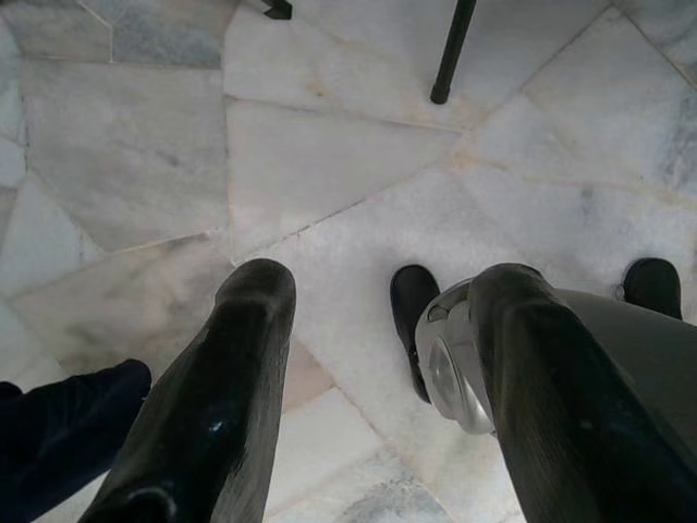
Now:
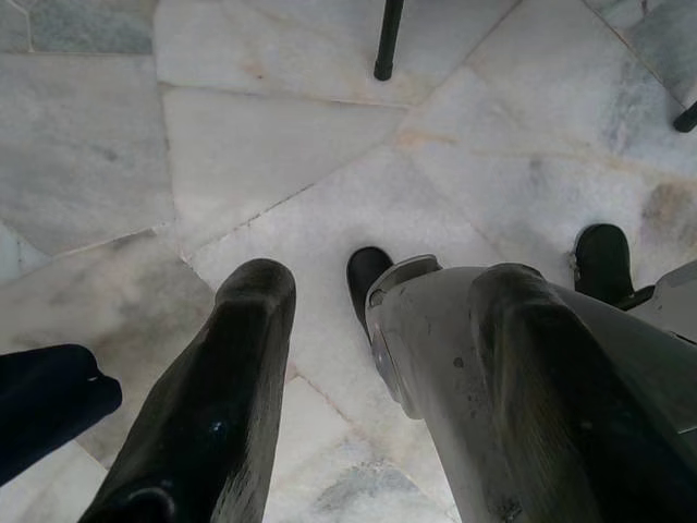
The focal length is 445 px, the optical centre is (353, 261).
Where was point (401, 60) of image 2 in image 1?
[458, 85]
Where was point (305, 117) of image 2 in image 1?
[360, 135]
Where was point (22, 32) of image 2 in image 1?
[105, 44]
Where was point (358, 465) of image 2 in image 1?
[387, 482]
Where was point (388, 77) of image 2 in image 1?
[444, 101]
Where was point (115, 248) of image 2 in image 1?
[170, 249]
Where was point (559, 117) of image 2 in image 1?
[613, 148]
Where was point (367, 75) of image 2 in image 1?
[424, 98]
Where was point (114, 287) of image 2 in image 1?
[165, 286]
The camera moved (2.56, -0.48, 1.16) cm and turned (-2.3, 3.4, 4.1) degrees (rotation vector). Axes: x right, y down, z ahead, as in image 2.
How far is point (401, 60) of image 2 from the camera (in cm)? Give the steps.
Same point in image 1: (458, 85)
Lens distortion: small
Without the rotation = (458, 85) rotated by (2.3, -3.4, -4.1) degrees = (419, 60)
Shift in x = 419 − 401 = 18 px
Pixels from centre = 419 − 353 = 66 px
Depth = (focal length × move right − pixels from centre × move ahead) / shift = (445 × 2.56 − 66 × 1.16) / 18 = (1139.2 − 76.56) / 18 = 1062.64 / 18 = 59.0 cm
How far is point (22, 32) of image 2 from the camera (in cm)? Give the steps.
Same point in image 1: (105, 44)
Lens distortion: small
Without the rotation = (105, 44) rotated by (2.3, -3.4, -4.1) degrees = (47, 33)
Shift in x = 47 − 22 = 25 px
Pixels from centre = 47 − 353 = -306 px
Depth = (focal length × move right − pixels from centre × move ahead) / shift = (445 × 2.56 − (-306) × 1.16) / 25 = (1139.2 − (-354.96)) / 25 = 1494.16 / 25 = 59.8 cm
